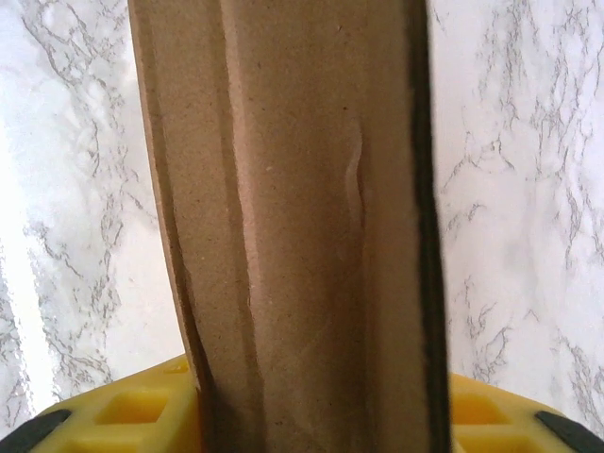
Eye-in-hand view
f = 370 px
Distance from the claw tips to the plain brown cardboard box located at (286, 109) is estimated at 0.06 m.
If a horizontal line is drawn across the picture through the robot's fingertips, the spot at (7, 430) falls below it.
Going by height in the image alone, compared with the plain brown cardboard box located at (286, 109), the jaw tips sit lower.
